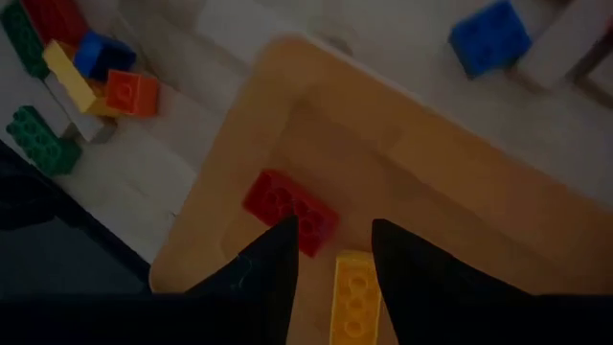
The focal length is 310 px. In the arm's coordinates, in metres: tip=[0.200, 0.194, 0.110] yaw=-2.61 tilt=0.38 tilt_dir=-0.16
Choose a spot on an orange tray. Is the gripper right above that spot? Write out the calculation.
Orange tray: pixel (460, 192)
Going straight down, the gripper lands at: (374, 180)
Gap right in the picture ≈ 0.057 m
Gap up in the picture ≈ -0.006 m
Picture right, in the arm's axes = (cos(yaw), sin(yaw)) = (cos(-2.61), sin(-2.61)) = (-0.862, -0.507)
Picture up, in the arm's axes = (-sin(yaw), cos(yaw)) = (0.507, -0.862)
Move = gap right × picture right + gap up × picture up = 0.057 × (-0.862, -0.507) + (-0.006) × (0.507, -0.862) = (-0.052, -0.024) m
Target = tip + move = (0.200, 0.194) + (-0.052, -0.024) = (0.148, 0.170) m
Distance to move = √((-0.052)² + (-0.024)²) = 0.057 m
Lined up (within 0.02 m)? 0.057 ≥ 0.02, so no
